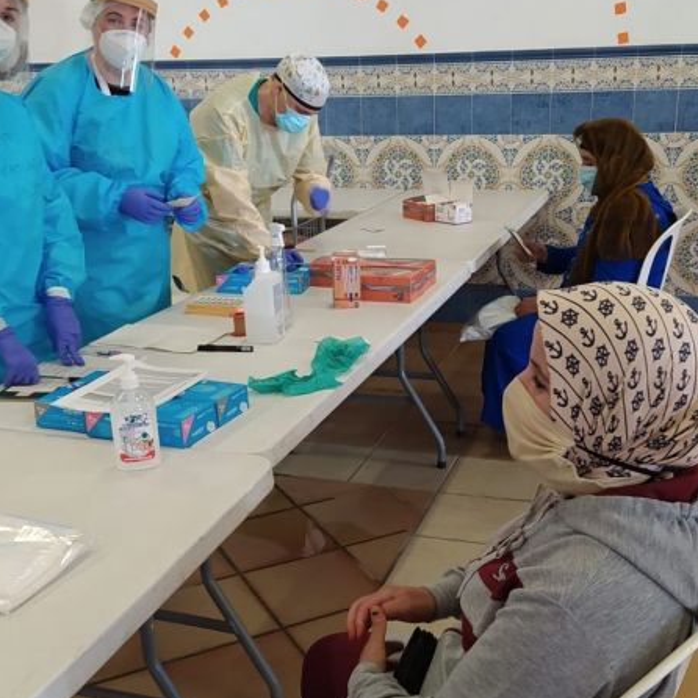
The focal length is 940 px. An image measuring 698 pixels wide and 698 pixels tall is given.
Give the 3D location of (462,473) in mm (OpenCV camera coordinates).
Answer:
(389, 426, 3214)

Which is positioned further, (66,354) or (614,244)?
(614,244)

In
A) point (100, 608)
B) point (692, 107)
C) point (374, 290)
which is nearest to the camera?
point (100, 608)

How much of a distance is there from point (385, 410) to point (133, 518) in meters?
2.56

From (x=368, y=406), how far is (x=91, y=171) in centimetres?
167

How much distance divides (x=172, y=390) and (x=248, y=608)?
941mm

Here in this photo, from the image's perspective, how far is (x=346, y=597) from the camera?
8.12 ft

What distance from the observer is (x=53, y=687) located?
0.99 meters

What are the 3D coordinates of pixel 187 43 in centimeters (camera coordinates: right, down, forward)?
(-84, -158, 498)

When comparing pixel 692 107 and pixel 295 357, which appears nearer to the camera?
pixel 295 357

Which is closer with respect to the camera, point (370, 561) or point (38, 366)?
point (38, 366)

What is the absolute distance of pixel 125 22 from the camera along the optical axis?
2.55 metres

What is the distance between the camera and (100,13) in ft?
8.43

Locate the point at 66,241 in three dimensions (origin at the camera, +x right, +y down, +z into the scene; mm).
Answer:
(-683, -258, 2306)

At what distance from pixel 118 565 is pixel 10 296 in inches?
45.3

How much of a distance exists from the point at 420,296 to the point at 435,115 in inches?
91.6

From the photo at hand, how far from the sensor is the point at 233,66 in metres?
4.91

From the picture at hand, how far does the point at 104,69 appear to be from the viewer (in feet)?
8.55

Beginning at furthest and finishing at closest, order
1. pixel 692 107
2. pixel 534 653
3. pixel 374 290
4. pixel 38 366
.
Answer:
pixel 692 107 > pixel 374 290 > pixel 38 366 > pixel 534 653

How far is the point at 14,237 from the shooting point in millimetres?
2156

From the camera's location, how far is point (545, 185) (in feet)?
14.8

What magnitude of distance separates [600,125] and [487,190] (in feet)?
4.72

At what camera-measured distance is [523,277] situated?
468cm
